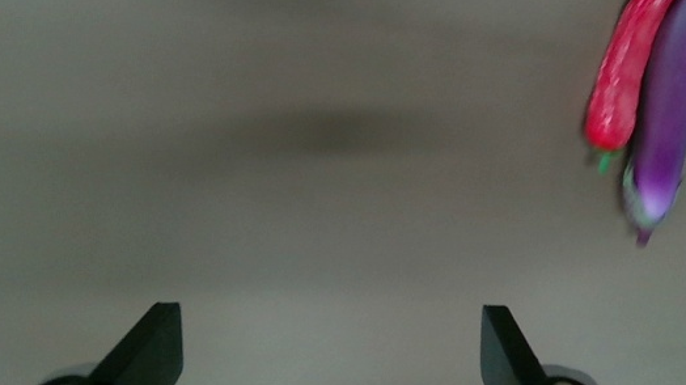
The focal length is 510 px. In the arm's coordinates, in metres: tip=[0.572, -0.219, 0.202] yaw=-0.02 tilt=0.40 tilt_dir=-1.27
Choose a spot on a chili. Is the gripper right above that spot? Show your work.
Chili: at (634, 46)
Going straight down, the gripper lands at: (309, 83)
Error right in the image ≈ 0.223 m
Error up in the image ≈ 0.017 m
Image right, in the arm's axes = (cos(yaw), sin(yaw)) = (cos(-0.02), sin(-0.02)) = (1.000, -0.020)
Image up, in the arm's axes = (-sin(yaw), cos(yaw)) = (0.020, 1.000)
Move = error right × image right + error up × image up = 0.223 × (1.000, -0.020) + 0.017 × (0.020, 1.000) = (0.223, 0.013) m
New position = tip + move = (0.572, -0.219) + (0.223, 0.013) = (0.795, -0.206) m
Distance to move = √(0.223² + 0.013²) = 0.223 m
Lined up (within 0.02 m)? 0.223 ≥ 0.02, so no
